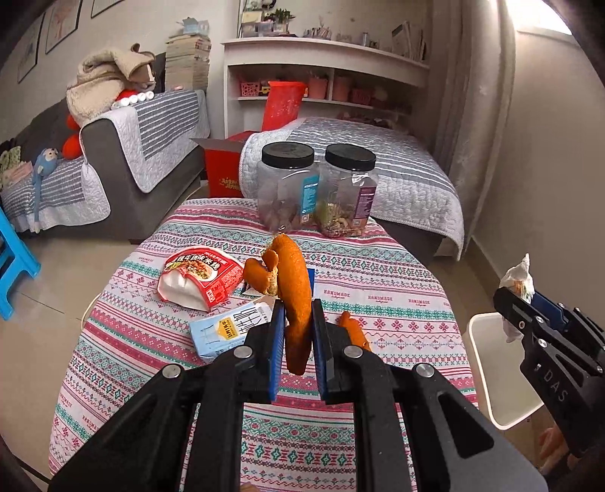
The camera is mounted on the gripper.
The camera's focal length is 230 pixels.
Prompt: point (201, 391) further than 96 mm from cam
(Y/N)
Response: N

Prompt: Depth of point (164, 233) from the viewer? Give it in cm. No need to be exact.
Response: It's 44 cm away.

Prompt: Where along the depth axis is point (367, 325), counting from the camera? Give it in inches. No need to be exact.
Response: That's 12 in.

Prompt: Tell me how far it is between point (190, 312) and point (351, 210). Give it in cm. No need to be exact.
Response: That's roughly 33 cm.

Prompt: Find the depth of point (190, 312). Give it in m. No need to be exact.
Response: Somewhere near 0.31 m.

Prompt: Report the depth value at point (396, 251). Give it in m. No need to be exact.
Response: Maybe 0.42 m.

